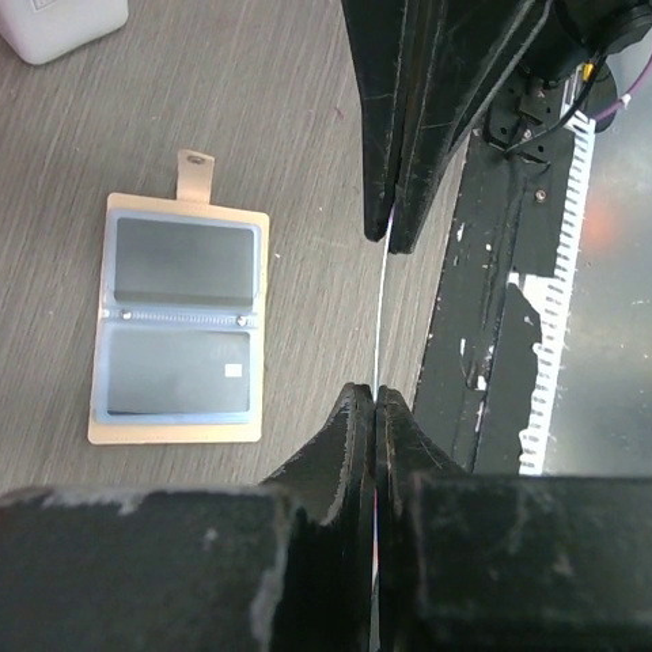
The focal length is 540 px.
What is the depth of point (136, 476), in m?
0.330
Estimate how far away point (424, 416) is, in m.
0.411
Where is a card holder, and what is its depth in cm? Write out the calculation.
Location: (185, 261)
Edge pixels: (174, 442), (184, 151)
Size in the image = √((184 − 174)² + (442 − 151)²) = 291 px
Real size ≈ 18.3 cm
Distance from the camera = focal length × real size ÷ size in the image = 540 × 18.3 ÷ 291 = 34.0 cm
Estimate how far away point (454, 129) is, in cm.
11.7
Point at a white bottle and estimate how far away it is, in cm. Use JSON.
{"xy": [40, 27], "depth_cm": 30.3}
